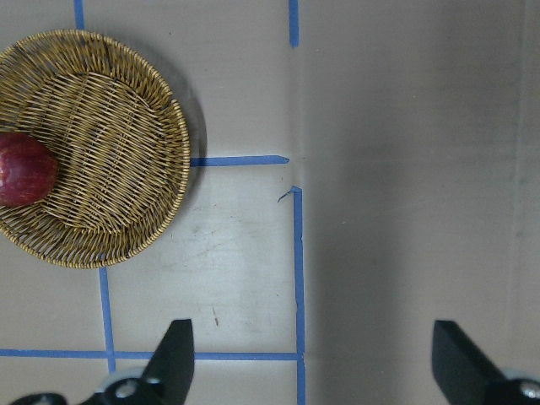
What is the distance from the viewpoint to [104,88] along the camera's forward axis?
42.8cm

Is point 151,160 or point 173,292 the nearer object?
point 151,160

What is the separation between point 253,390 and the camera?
478 millimetres

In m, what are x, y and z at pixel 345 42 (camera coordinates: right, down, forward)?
(0.071, -0.167, 0.411)

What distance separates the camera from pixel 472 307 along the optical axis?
0.45m

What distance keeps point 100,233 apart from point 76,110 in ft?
0.46

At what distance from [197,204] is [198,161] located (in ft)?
0.16

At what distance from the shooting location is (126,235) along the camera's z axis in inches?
17.35

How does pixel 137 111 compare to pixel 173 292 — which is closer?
pixel 137 111

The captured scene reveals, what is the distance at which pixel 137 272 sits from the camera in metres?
0.47

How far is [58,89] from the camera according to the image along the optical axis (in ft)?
1.41

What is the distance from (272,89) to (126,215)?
0.708 ft

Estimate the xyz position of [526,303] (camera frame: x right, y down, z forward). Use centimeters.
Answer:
(28.2, 11.4, 44.3)

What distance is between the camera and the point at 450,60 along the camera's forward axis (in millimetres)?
407

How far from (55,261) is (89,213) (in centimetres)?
6.3

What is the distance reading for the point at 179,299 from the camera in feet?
1.53

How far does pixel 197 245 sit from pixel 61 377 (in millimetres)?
251

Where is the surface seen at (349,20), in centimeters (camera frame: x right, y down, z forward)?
(7.5, -18.8, 40.7)

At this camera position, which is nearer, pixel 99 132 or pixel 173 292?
pixel 99 132

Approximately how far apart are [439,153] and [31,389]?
0.57m

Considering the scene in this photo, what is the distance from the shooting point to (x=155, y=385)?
10.8cm
